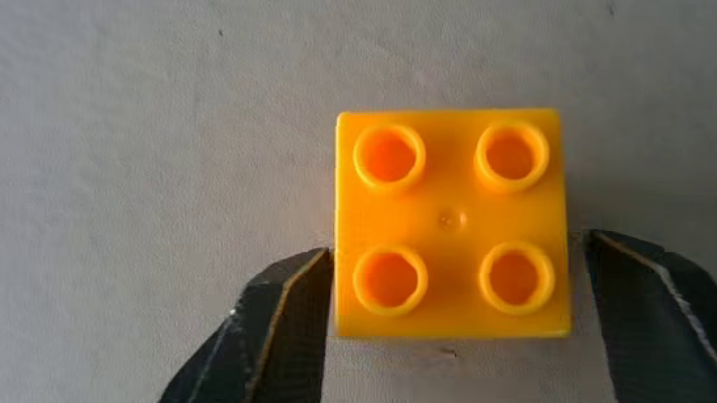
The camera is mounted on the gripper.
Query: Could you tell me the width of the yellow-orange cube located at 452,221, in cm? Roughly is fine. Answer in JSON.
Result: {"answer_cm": 3}
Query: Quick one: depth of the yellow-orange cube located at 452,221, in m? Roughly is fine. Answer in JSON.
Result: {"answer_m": 0.08}
